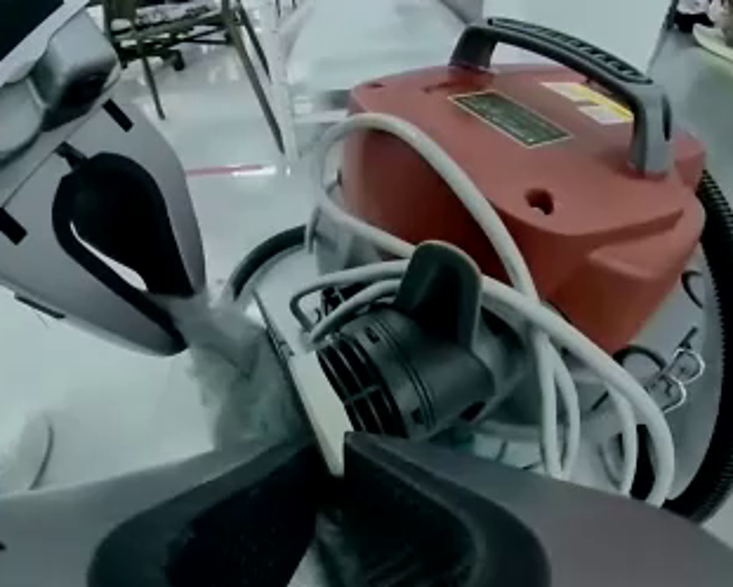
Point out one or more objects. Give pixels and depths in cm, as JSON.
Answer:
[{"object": "red vacuum cleaner", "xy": [569, 182], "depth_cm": 13.5}]

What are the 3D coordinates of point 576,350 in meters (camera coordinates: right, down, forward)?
(0.072, 0.020, 0.116)

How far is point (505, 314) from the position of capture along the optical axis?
0.134 metres

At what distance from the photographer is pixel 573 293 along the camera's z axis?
145 mm

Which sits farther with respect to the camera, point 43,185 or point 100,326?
point 100,326

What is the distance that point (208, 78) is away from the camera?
1317 mm

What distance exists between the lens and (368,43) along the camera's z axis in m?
0.982

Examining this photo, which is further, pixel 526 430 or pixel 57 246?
pixel 526 430

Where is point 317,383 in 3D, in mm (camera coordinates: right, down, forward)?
(-17, 32, 125)

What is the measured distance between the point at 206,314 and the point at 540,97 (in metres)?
0.228

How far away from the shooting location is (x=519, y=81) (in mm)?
208

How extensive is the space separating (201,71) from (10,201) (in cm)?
174.1

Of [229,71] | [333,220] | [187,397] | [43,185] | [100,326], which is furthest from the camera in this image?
[229,71]

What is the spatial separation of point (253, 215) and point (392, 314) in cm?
73.9

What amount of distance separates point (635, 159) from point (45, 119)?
242mm

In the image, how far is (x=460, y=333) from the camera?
0.448 ft

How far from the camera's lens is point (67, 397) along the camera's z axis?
0.486 m

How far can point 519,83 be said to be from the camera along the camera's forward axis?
20.5 cm
